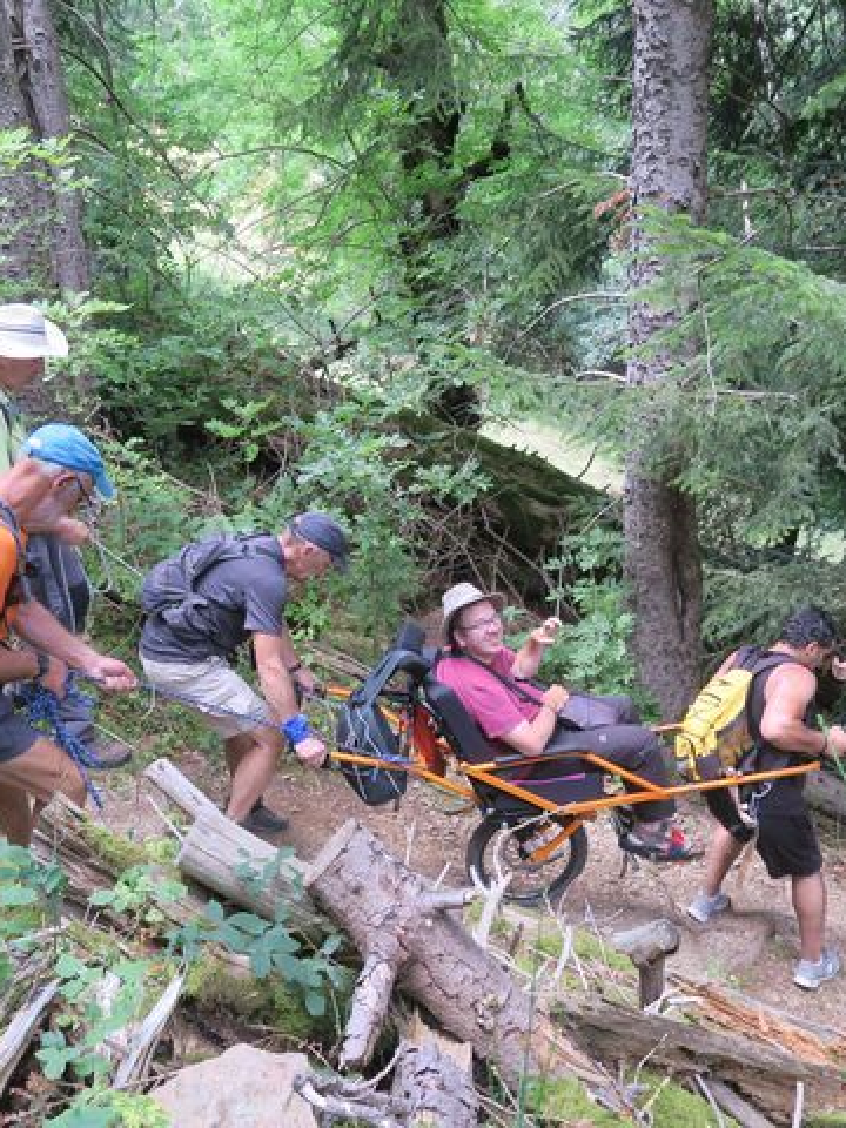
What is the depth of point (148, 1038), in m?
2.576
